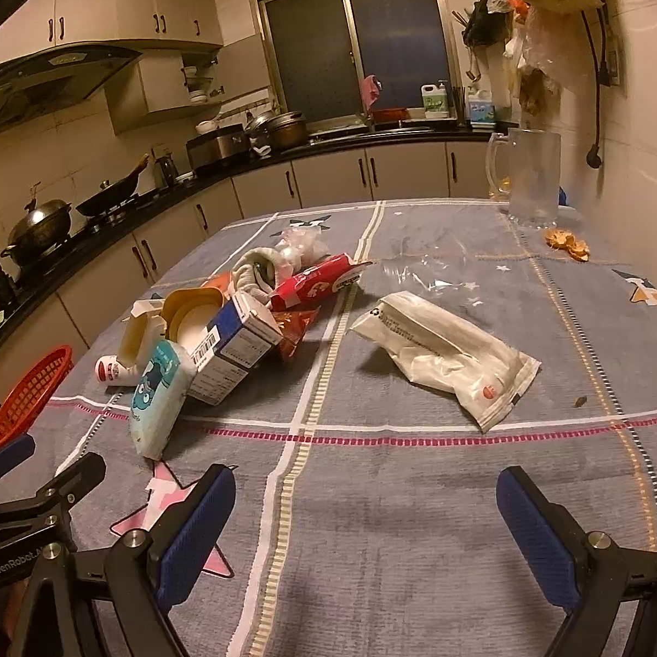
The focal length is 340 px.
Is the measured width of the white plastic bag seen at (440, 351) above 0.09 m?
Answer:
No.
Does the red wrapper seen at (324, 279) appear to the left or to the right of the white plastic bag seen at (440, 351) in the frame?
Answer:
left
